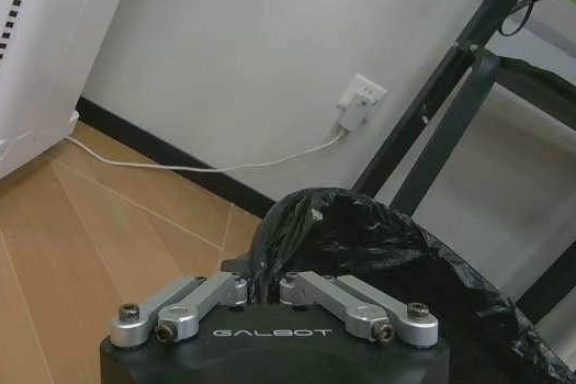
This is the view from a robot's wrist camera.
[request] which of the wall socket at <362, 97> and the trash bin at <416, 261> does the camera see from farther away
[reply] the wall socket
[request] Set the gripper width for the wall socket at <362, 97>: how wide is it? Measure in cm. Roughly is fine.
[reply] 8cm
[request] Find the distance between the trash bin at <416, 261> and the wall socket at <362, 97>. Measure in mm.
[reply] 790mm
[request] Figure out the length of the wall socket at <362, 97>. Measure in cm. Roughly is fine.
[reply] 13cm
